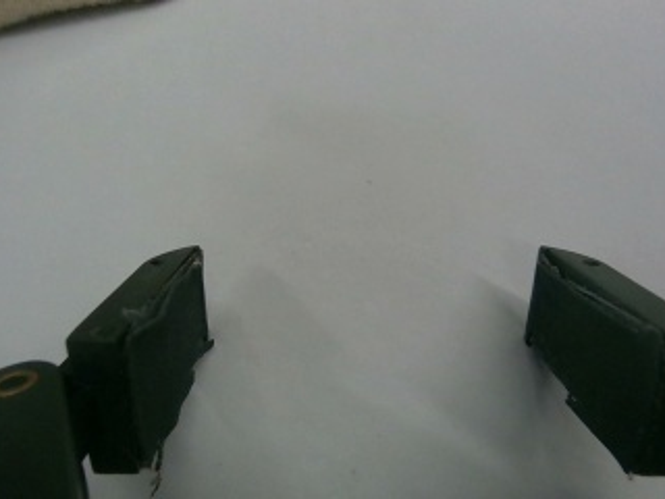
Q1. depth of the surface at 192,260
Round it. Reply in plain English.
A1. The camera is separated from the surface at 192,260 by 8 centimetres.

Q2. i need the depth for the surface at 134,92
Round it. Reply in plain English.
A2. The range from the camera to the surface at 134,92 is 14 centimetres.

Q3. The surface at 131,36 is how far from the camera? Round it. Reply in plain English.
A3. The range from the camera to the surface at 131,36 is 16 centimetres.

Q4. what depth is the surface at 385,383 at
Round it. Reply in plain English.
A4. The surface at 385,383 lies at roughly 10 centimetres from the camera.

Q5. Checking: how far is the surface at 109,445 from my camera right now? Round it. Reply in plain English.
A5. The distance from the camera to the surface at 109,445 is 6 centimetres.

